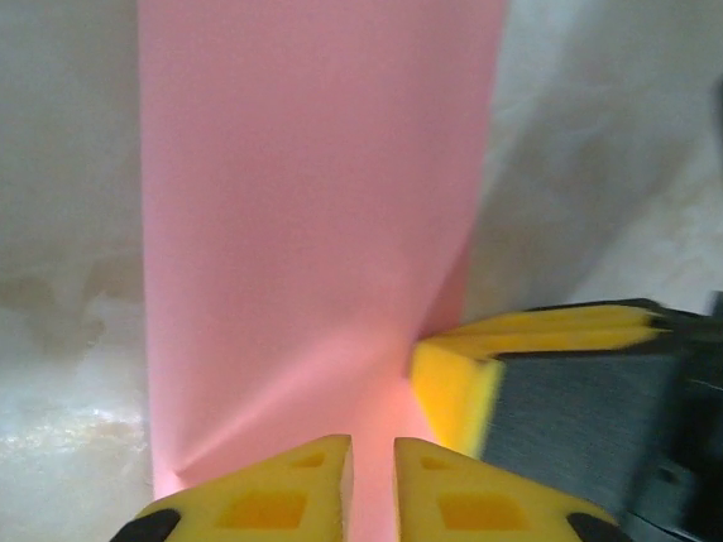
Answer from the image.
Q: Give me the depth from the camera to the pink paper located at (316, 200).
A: 12.1 centimetres
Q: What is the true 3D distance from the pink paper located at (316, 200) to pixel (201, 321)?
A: 3.9 centimetres
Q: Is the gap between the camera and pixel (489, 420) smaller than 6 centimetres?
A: nope
